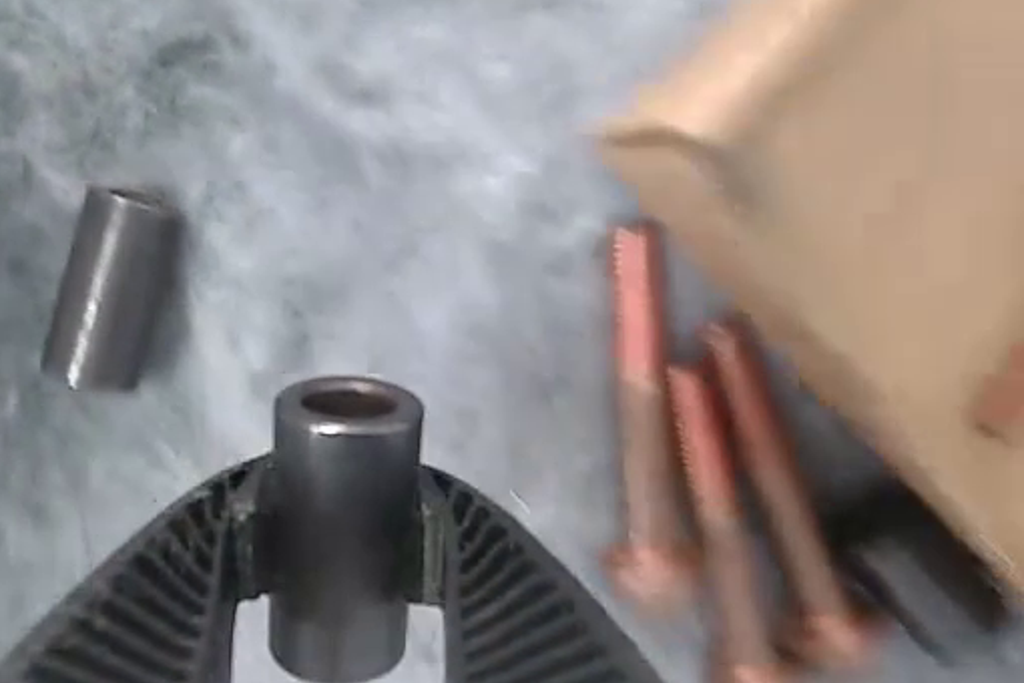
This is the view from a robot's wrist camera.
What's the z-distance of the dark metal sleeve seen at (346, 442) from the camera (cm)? 10.9 cm
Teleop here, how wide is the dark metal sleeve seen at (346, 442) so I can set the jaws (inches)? 0.7 in
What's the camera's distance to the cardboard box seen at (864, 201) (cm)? 17.2 cm
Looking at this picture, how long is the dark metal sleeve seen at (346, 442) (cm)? 3.9 cm
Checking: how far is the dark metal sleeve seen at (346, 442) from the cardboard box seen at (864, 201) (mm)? 120 mm
